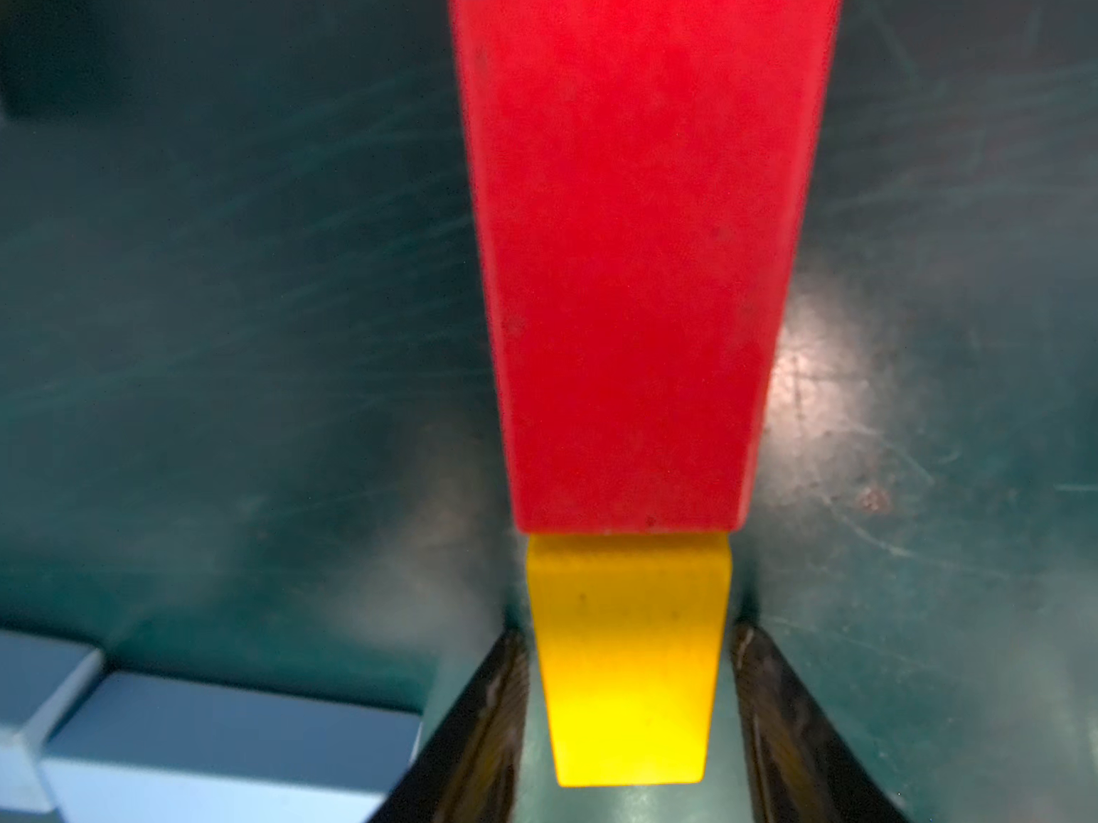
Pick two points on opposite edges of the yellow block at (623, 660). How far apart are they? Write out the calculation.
True size ≈ 2.7 cm
Edges: (540, 661), (718, 659)
Apparent size = √((718 − 540)² + (661 − 659)²) = 178 px
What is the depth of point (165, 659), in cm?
9.0
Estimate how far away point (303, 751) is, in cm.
8.9
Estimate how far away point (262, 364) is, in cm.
6.4
